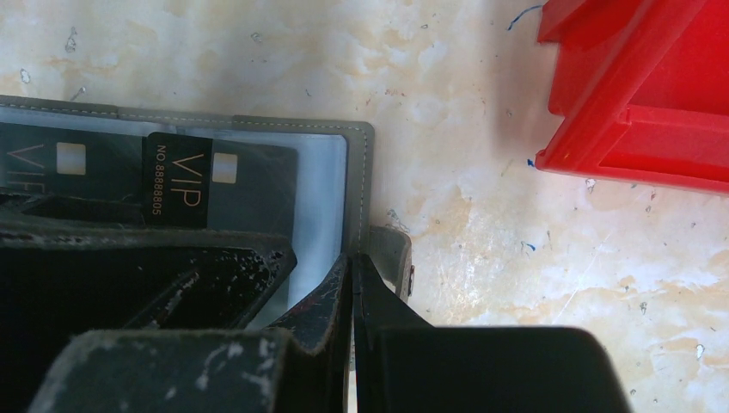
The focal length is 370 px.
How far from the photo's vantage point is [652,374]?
15.6 cm

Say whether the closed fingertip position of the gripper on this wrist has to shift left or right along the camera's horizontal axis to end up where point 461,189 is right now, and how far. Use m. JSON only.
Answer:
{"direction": "right", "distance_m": 0.044}

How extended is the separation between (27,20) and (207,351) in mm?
199

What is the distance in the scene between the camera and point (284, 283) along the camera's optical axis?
6.11 inches

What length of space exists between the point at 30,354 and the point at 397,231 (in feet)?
0.38

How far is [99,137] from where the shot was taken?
15.3cm

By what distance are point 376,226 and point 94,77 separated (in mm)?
135

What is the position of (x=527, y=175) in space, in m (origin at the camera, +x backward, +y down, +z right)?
(-0.151, -0.013, 0.066)

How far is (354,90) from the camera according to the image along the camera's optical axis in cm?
15.1

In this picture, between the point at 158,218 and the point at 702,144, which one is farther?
the point at 158,218

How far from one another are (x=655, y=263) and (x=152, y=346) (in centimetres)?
18.4

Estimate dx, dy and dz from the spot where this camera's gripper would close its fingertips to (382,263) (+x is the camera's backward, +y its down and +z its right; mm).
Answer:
(-5, 2, 11)

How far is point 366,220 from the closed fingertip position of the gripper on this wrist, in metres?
0.02

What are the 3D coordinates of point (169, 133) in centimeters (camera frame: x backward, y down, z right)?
(-15.1, -3.1, -8.0)

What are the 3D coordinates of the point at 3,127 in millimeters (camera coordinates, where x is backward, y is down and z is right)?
(-153, -34, -150)

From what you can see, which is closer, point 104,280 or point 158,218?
point 104,280

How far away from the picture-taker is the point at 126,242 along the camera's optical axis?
0.276ft

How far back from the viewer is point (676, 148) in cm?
10.9

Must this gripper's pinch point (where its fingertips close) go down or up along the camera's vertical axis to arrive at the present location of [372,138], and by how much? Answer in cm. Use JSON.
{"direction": "up", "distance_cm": 4.9}

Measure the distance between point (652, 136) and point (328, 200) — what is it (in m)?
0.11

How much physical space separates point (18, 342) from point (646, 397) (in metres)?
0.21

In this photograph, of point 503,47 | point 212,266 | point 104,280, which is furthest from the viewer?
point 503,47

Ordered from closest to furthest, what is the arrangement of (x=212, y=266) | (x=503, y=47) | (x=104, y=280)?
(x=104, y=280) → (x=212, y=266) → (x=503, y=47)

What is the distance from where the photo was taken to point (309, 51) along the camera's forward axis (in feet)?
0.49

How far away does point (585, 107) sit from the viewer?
10.4 centimetres

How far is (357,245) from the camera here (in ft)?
0.51
